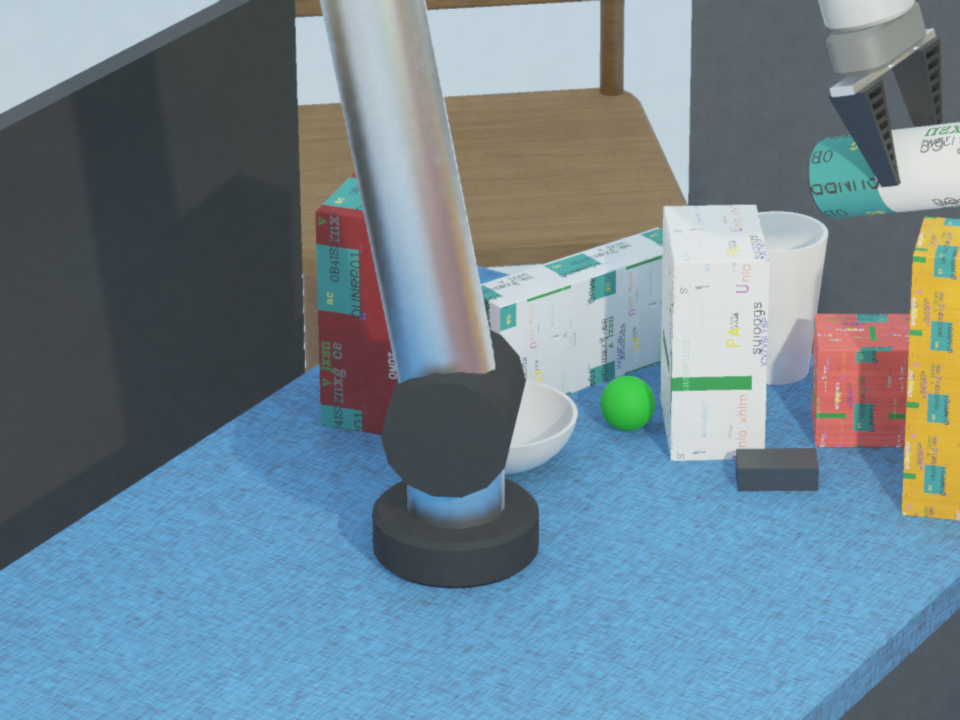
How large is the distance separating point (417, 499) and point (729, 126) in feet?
2.70

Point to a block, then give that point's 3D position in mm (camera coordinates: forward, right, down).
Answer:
[777, 469], at (2867, 208, 77)

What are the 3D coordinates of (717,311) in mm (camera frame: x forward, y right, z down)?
(2865, 166, -34)

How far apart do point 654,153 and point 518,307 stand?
5.228 ft

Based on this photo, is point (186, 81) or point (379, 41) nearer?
point (379, 41)

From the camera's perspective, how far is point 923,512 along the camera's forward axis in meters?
2.84

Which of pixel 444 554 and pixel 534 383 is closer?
pixel 444 554

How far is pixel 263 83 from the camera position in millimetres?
3225

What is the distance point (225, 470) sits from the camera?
2.91m

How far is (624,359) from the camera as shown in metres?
3.04

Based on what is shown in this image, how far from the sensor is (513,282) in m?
2.98

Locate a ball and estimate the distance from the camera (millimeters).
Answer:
[627,403], 2935 millimeters

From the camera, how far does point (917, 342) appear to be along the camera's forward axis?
2.78 metres

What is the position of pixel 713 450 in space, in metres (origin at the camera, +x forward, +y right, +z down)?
(2.913, 0.166, 0.064)

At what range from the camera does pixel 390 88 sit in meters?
2.62

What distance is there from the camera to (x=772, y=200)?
348.7 cm

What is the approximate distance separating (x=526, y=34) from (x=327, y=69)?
1.058 ft

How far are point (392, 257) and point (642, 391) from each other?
0.33 meters

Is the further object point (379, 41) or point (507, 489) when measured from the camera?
point (507, 489)
